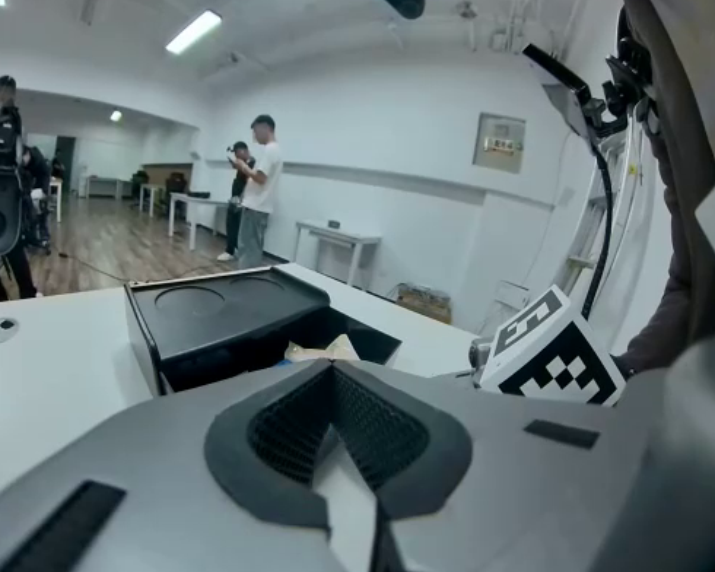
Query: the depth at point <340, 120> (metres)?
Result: Approx. 2.15 m.
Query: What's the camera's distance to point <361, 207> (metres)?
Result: Approx. 2.41 m.
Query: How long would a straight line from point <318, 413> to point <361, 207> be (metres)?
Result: Approx. 2.49 m.
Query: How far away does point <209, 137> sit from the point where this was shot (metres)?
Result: Approx. 3.01 m.
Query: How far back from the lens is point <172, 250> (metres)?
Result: Approx. 2.31 m.
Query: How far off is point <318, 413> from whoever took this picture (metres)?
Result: Approx. 0.10 m.
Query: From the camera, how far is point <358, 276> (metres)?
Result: Approx. 2.65 m.
